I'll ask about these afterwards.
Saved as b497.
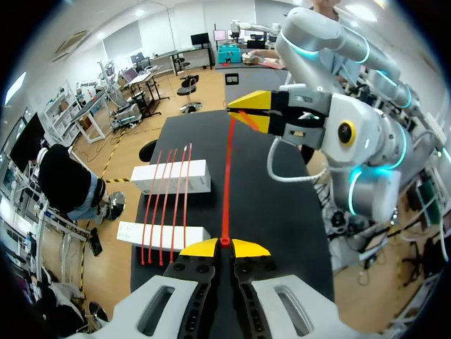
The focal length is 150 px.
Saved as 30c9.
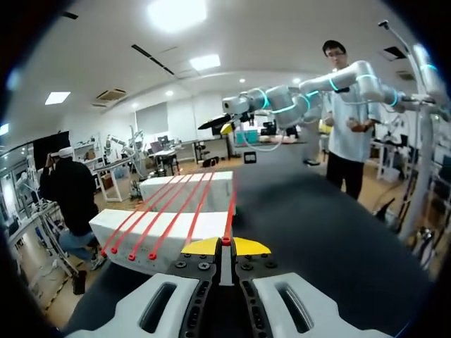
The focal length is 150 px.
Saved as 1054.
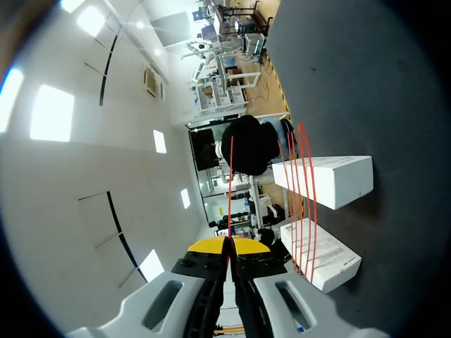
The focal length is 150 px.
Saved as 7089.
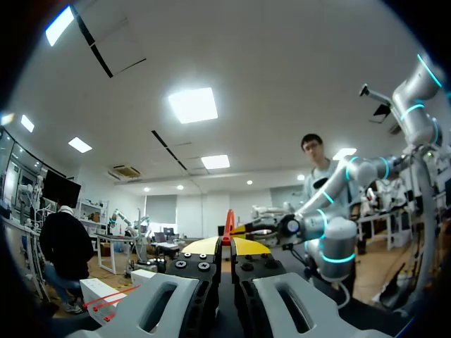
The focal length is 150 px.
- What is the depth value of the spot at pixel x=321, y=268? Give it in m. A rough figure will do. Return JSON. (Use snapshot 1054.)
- {"result_m": 0.2}
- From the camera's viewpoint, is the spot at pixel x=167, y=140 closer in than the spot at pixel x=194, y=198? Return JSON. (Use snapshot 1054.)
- {"result": true}
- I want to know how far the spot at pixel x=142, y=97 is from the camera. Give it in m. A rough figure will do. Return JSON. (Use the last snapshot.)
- {"result_m": 1.6}
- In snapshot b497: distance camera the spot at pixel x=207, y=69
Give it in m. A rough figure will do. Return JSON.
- {"result_m": 3.8}
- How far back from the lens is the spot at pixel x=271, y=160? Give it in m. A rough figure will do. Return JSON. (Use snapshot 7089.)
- {"result_m": 3.7}
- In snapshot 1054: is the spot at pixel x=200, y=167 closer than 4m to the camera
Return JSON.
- {"result": true}
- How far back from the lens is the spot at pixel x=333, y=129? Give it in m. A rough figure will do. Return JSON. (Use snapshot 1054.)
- {"result_m": 0.3}
